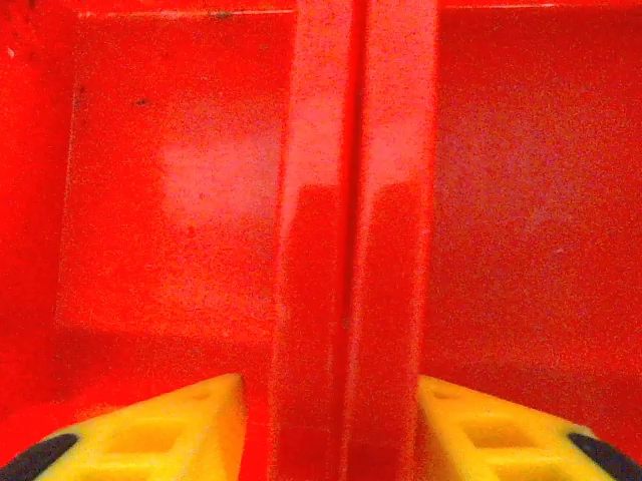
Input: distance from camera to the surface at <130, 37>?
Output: 14.4 cm.
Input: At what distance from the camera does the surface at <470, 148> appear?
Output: 12.8 cm.
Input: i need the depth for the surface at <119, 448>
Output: 6.4 cm.
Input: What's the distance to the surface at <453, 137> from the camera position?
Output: 12.9 cm.
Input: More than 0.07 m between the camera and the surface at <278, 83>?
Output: Yes.
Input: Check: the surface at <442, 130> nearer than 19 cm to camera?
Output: Yes.
